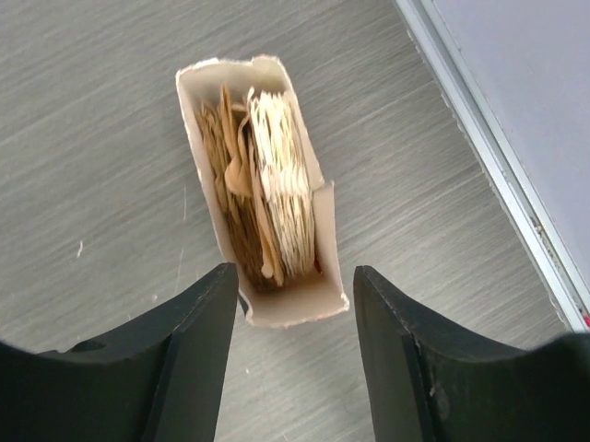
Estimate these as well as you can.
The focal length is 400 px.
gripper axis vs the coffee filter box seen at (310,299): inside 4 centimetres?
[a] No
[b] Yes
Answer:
[a] No
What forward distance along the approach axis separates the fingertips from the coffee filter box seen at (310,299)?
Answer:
0.021 metres
